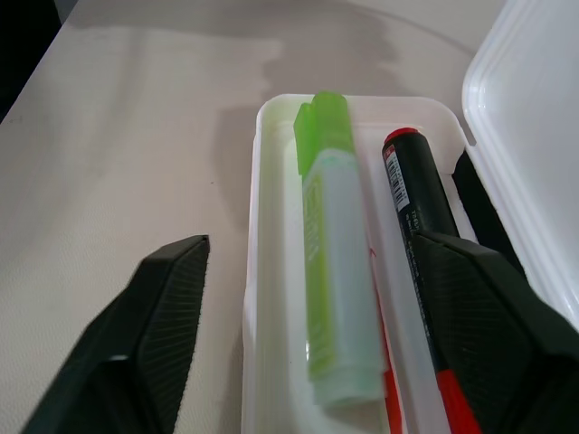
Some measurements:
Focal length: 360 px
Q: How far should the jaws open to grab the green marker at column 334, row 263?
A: From the image, the width of the green marker at column 334, row 263 is estimated at 0.9 inches.
